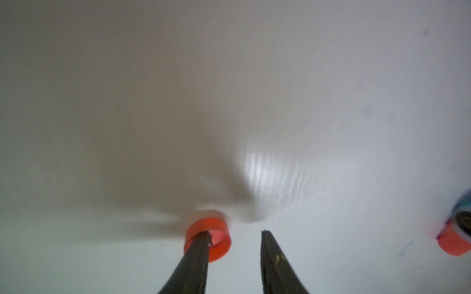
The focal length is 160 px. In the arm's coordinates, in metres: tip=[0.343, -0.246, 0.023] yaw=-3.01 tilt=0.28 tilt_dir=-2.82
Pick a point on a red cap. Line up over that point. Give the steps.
Red cap: pixel (220, 250)
Going straight down, the gripper lands at: (233, 233)
Offset right in the image ≈ -0.009 m
Offset up in the image ≈ -0.010 m
Image right, in the arm's axes = (cos(yaw), sin(yaw)) = (cos(-3.01), sin(-3.01)) = (-0.991, -0.131)
Image up, in the arm's axes = (-sin(yaw), cos(yaw)) = (0.131, -0.991)
Move = offset right · image right + offset up · image up = -0.009 · (-0.991, -0.131) + (-0.010) · (0.131, -0.991) = (0.008, 0.011) m
New position = tip + move = (0.343, -0.246) + (0.008, 0.011) = (0.351, -0.235) m
Distance to move = √(0.008² + 0.011²) = 0.014 m
Lined up before the move (within 0.02 m)? 0.014 < 0.02, so yes
